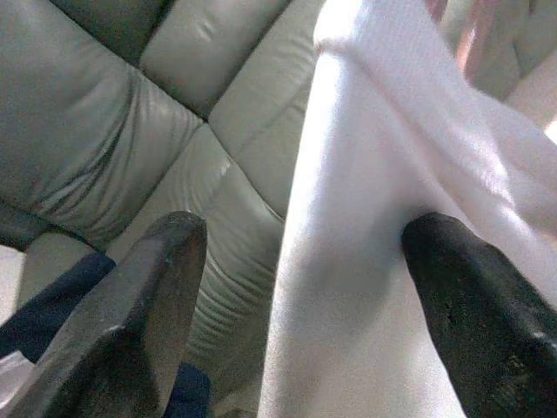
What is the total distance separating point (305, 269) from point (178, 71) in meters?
0.959

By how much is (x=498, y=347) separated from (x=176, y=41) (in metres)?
1.004

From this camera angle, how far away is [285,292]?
82 mm

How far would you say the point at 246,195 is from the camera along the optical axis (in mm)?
658

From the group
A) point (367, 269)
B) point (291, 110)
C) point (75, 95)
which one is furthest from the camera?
point (75, 95)

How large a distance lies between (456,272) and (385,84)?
0.043 meters

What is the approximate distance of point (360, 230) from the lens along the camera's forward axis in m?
0.087

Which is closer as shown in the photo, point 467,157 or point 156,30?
point 467,157

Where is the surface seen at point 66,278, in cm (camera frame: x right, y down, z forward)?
(-29.4, 9.4, 48.1)

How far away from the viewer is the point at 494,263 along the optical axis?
0.229 feet

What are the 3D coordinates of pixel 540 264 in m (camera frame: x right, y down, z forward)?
(0.085, 0.018, 0.116)

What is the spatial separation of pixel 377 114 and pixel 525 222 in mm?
75

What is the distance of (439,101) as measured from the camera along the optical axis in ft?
0.288

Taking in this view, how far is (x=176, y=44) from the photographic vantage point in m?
0.903

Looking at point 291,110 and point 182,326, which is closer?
point 182,326

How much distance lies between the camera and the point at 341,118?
2.84 inches

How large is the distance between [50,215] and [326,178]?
1050mm

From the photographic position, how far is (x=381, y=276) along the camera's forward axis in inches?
3.84

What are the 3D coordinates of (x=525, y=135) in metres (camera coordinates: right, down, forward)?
(0.081, -0.025, 0.117)

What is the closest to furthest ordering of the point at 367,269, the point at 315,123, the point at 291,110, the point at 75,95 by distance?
1. the point at 315,123
2. the point at 367,269
3. the point at 291,110
4. the point at 75,95

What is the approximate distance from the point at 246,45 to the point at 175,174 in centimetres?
37.6

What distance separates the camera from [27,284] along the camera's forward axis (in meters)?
0.862

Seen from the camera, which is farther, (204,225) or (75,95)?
(75,95)
